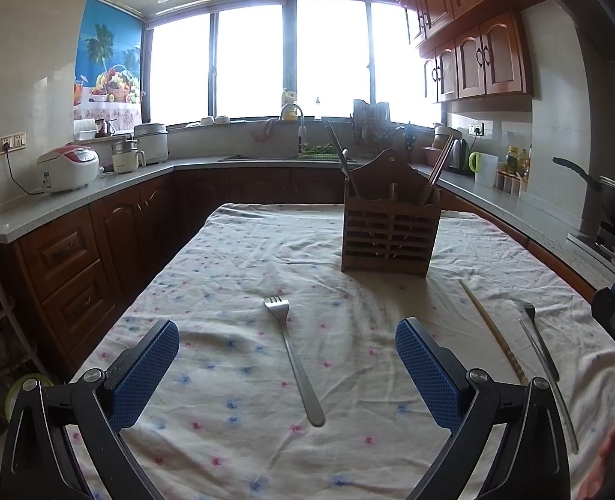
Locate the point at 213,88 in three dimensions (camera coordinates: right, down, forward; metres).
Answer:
(-0.759, -1.349, 1.816)

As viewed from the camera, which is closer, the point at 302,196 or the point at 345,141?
the point at 302,196

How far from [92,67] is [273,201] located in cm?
168.9

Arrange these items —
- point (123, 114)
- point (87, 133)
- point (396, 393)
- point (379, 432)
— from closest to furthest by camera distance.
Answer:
point (379, 432) < point (396, 393) < point (87, 133) < point (123, 114)

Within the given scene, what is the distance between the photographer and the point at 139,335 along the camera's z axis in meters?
0.241

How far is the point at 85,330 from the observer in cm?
72.5

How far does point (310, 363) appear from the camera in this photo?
0.236m

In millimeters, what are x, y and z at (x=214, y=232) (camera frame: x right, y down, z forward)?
(-195, -36, 533)

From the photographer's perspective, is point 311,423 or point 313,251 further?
point 313,251

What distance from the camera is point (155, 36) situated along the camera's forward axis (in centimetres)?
154.5

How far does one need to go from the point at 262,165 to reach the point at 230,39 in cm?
140.9

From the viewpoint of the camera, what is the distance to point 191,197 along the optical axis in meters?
1.446

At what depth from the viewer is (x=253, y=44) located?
1.676m

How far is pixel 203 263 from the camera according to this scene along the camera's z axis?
403 millimetres

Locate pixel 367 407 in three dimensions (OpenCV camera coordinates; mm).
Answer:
(53, 131, 190)

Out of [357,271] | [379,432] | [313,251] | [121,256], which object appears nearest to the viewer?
[379,432]

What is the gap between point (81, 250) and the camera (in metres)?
0.720

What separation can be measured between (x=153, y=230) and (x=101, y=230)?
0.406 m

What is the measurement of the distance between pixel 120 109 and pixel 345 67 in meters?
1.852

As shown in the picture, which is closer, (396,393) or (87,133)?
(396,393)

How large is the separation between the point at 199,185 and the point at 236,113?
3.000ft

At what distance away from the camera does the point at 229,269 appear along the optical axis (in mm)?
391

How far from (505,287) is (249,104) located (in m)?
2.140
